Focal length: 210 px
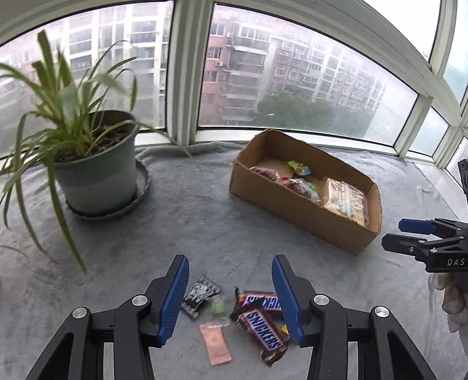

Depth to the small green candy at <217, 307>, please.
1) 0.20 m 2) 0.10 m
1
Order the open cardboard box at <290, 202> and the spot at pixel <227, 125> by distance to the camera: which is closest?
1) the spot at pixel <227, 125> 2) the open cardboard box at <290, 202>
2
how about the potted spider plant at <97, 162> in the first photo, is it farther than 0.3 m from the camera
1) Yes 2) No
2
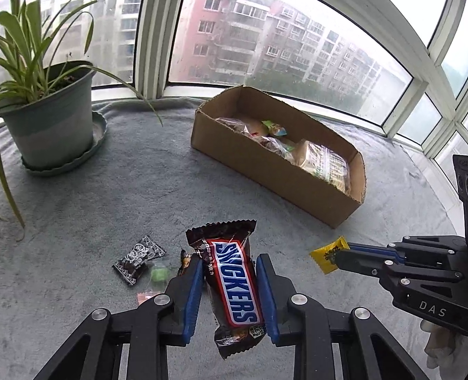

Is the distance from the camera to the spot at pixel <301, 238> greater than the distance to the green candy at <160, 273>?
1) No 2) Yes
2
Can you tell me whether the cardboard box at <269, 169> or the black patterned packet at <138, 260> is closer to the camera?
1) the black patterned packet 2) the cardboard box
1
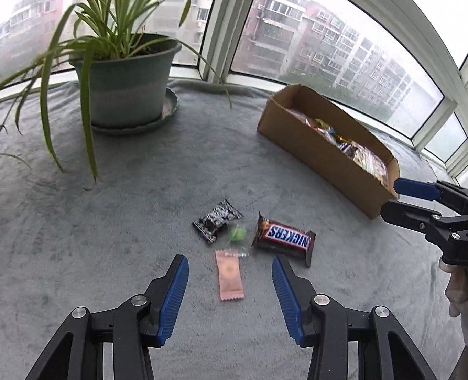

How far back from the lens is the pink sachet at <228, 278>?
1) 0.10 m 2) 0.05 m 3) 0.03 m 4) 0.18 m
4
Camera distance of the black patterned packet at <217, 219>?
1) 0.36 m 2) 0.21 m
2
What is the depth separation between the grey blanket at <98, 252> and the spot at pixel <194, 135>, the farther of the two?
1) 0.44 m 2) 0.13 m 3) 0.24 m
2
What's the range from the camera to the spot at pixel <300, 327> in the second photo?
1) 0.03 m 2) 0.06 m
2
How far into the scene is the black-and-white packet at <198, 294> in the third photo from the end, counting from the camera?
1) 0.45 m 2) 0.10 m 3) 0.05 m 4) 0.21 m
4
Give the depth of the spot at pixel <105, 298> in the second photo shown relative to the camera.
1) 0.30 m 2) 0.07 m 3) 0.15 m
3
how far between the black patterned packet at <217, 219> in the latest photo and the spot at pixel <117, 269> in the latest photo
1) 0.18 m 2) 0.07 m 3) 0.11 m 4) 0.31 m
3
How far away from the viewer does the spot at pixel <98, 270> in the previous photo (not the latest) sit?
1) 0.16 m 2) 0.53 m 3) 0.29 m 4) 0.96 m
1
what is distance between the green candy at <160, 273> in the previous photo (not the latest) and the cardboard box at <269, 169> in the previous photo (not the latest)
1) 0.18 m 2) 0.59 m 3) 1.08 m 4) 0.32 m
1
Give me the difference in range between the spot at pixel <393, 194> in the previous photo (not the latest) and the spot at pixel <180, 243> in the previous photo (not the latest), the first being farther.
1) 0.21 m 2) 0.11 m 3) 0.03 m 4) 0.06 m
1
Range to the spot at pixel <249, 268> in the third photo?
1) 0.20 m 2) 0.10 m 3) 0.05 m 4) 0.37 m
1
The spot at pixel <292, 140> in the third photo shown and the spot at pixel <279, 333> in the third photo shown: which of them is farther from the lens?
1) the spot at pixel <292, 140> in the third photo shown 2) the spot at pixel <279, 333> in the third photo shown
1
